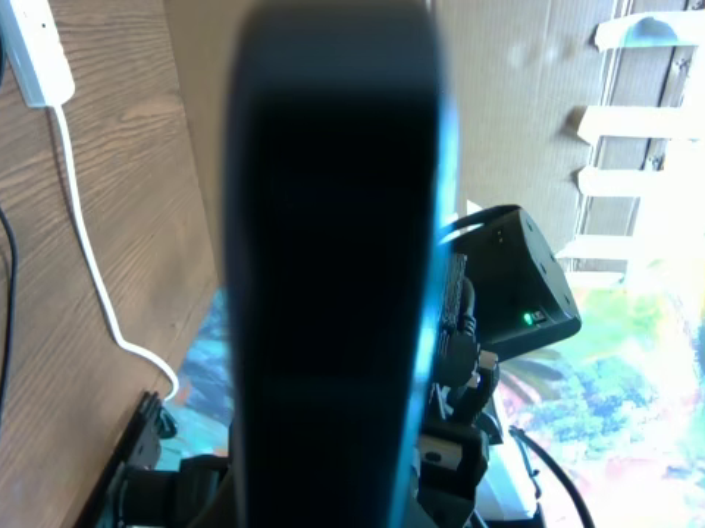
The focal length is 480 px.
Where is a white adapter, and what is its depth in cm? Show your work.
Pixel: (33, 52)
Endpoints: (10, 58), (59, 41)
Span in pixels = √((59 − 10)² + (58 − 41)²) = 52 px
True span ≈ 5.2 cm
Distance from the camera = focal length × true span ÷ span in pixels = 480 × 5.2 ÷ 52 = 48.0 cm
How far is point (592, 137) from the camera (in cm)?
86.2
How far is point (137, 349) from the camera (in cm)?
67.4
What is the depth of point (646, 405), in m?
1.157
